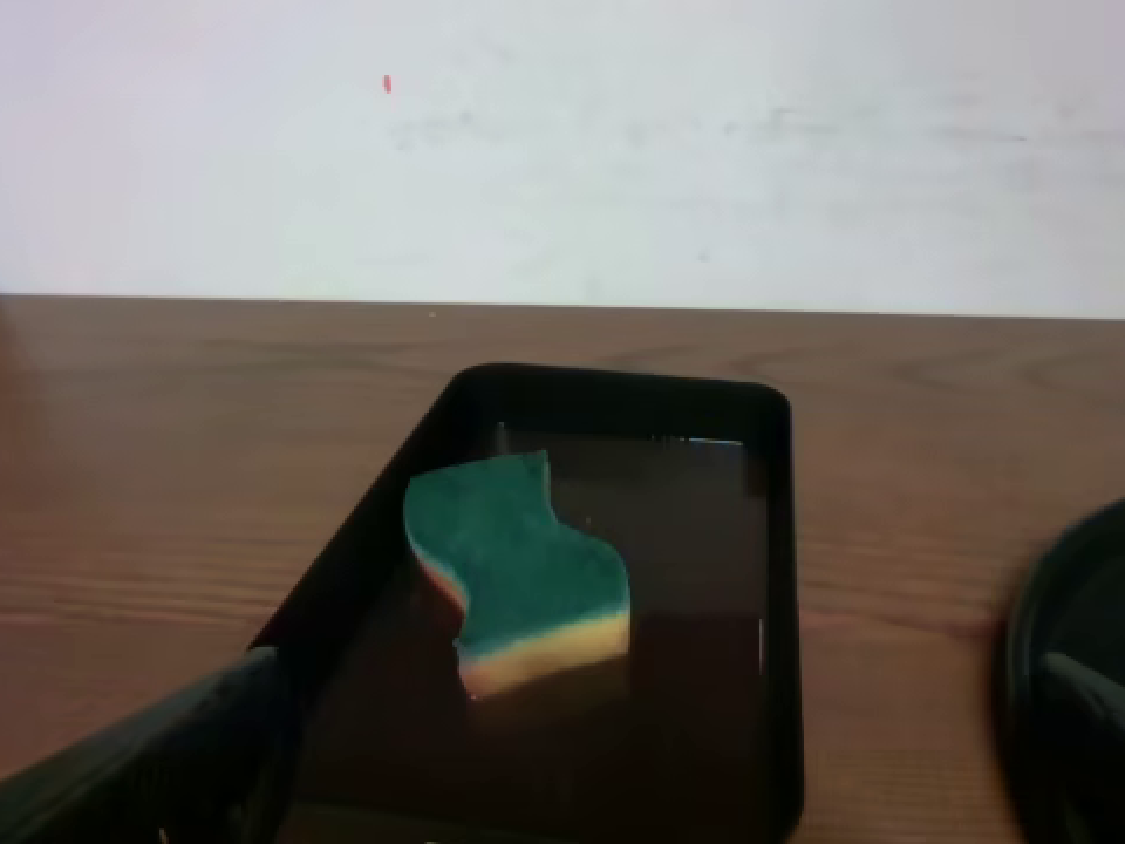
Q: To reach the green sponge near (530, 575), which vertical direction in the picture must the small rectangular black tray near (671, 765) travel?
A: Up
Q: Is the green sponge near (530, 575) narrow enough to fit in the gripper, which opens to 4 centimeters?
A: Nope
